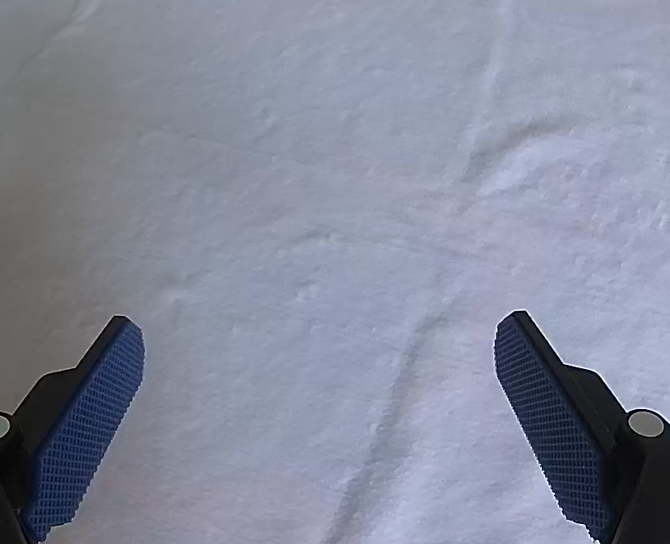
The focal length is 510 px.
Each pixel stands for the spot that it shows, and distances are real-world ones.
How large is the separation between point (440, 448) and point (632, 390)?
79 mm

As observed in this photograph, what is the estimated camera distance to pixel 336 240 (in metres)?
0.22

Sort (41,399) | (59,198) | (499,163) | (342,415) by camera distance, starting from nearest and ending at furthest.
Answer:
(41,399) < (342,415) < (499,163) < (59,198)

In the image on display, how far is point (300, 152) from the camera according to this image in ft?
0.79

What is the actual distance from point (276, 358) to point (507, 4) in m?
0.23

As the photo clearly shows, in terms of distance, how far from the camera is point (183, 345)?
21.6 centimetres

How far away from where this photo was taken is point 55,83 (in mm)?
298

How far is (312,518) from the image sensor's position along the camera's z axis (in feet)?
0.60

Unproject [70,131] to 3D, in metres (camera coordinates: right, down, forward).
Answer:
(-0.164, -0.082, 0.277)

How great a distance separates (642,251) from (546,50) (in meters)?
0.12

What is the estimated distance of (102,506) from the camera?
0.20m

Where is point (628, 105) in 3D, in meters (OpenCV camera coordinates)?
(0.148, -0.077, 0.214)

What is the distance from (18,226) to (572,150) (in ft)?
0.99

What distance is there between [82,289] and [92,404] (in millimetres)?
169

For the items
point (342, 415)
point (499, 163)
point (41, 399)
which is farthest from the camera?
point (499, 163)

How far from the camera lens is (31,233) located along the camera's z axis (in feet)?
0.83

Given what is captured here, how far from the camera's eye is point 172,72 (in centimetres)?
27.7

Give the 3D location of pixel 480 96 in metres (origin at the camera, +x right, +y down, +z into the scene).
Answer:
(0.072, -0.084, 0.231)

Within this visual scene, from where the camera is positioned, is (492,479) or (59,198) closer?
(492,479)

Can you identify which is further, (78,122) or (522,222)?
(78,122)

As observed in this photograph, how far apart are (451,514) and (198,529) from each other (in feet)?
0.33

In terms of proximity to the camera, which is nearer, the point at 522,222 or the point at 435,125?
the point at 522,222

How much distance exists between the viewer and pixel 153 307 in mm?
225
